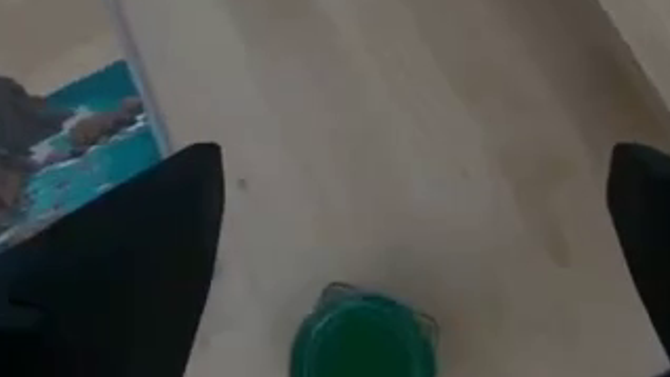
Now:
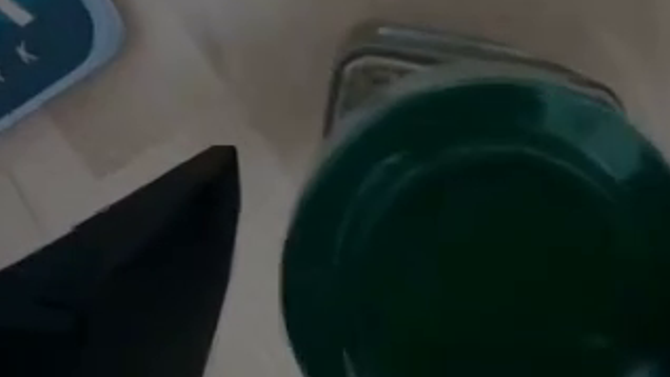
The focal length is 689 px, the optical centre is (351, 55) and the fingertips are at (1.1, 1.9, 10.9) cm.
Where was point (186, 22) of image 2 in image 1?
[245, 273]
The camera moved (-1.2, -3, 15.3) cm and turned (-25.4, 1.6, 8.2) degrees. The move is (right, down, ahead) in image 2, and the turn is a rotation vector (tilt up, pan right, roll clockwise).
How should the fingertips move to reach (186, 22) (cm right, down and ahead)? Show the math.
In image 1: (245, 273)
Lens distortion: small
With the camera's turn undone = (245, 273) rotated by (25.4, -1.6, -8.2) degrees = (239, -25)
Parallax in x = 239 - 186 = 53 px
Pixels from centre = 239 - 351 = -112 px
Depth = (focal length · move right - pixels from centre · move ahead) / parallax = (689 · (-1.2) - (-112) · 15.3) / 53 = (-826.8 - (-1713.6)) / 53 = 886.8 / 53 = 16.7 cm
Right of the camera = (x - centre x) · depth / focal length = (186 - 351) · 16.7 / 689 = -4.0 cm
Down from the camera = (y - centre y) · depth / focal length = (22 - 55) · 16.7 / 689 = -0.8 cm
From the fingertips = (right, down, depth) - fingertips = (-4.0, -0.8, 16.7) - (1.1, 1.9, 10.9) = (-5.1, -2.7, 5.8) cm
If I closed now, would that point be between the fingertips? no
